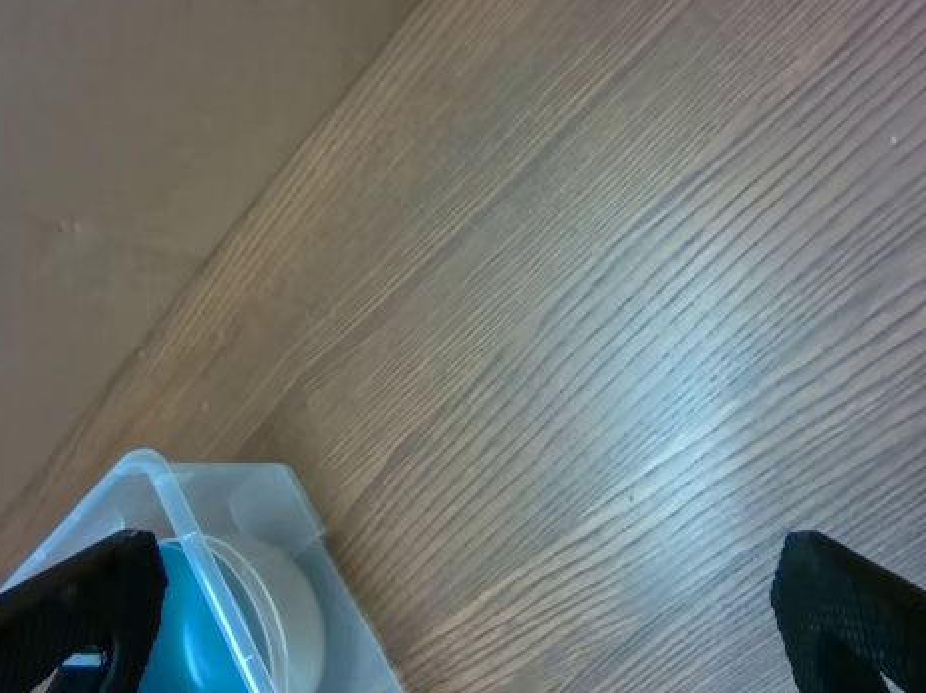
- Would a move to the left bring the gripper in line with the container @ (229,513)?
- Yes
- Camera-to-container @ (229,513) range?
- 47.8cm
